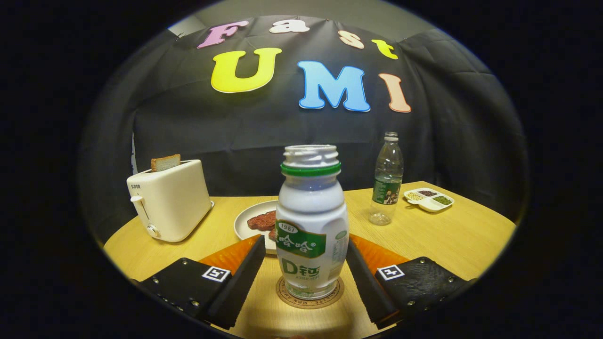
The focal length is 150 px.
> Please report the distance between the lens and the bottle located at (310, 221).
Roughly 3.3 inches.
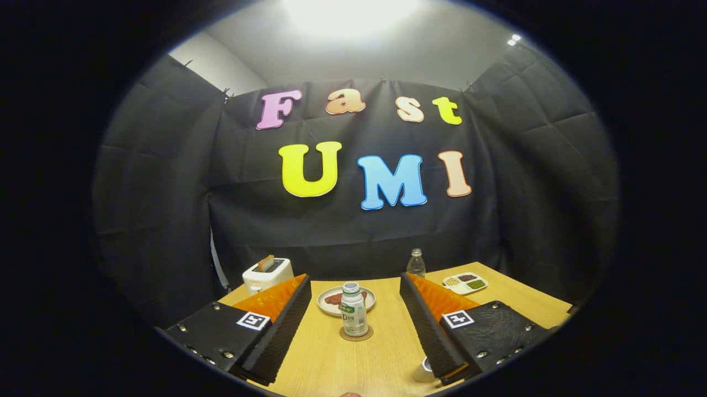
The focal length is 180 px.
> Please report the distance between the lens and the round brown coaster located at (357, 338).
Roughly 12.7 inches.
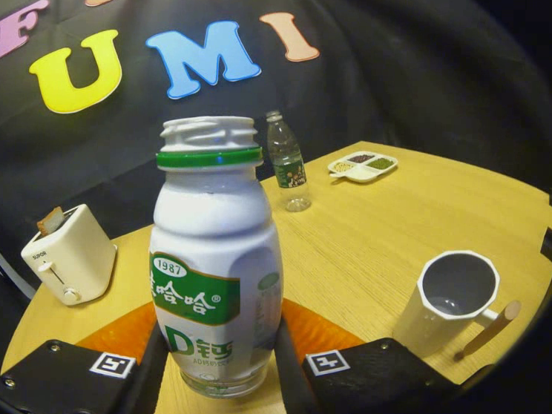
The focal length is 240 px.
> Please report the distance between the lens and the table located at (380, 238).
Roughly 13.2 inches.
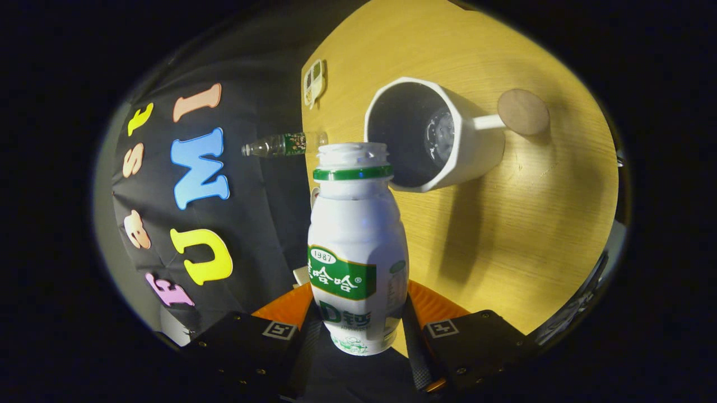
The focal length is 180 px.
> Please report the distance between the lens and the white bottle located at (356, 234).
Roughly 3.0 inches.
